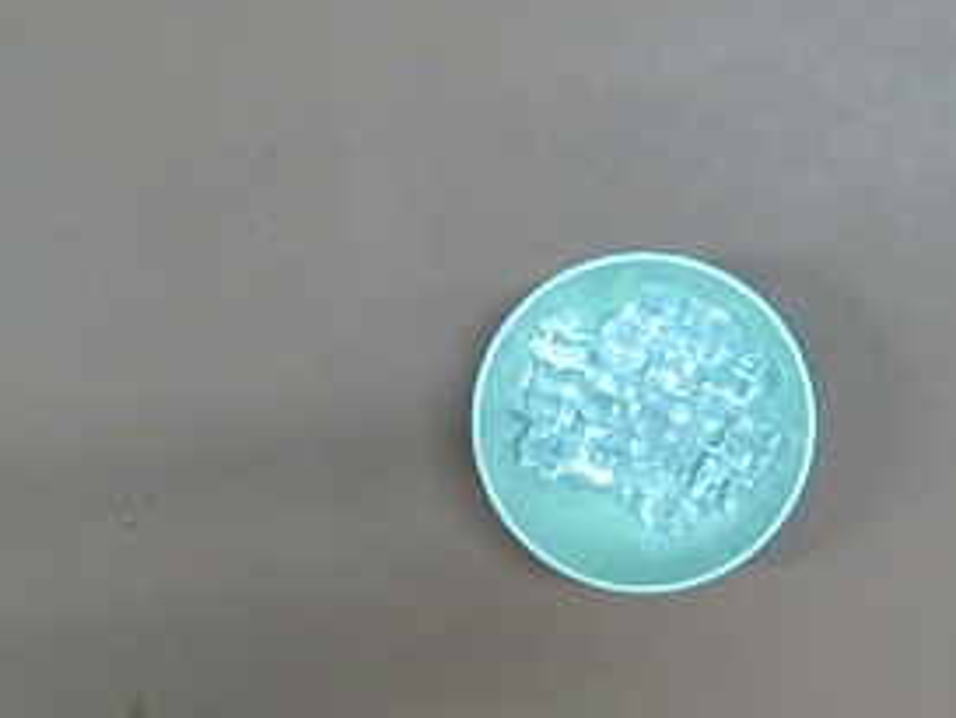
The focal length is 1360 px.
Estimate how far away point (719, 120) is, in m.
0.569
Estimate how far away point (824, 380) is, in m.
0.582
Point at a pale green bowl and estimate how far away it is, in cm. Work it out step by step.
Position in the image: (579, 530)
Edges: (474, 422), (814, 422)
Size in pixels = 814 - 474 = 340 px
Physical size ≈ 13.4 cm
Depth = focal length · physical size / size in pixels = 1360 · 13.4 / 340 = 53.6 cm
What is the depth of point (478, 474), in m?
0.588
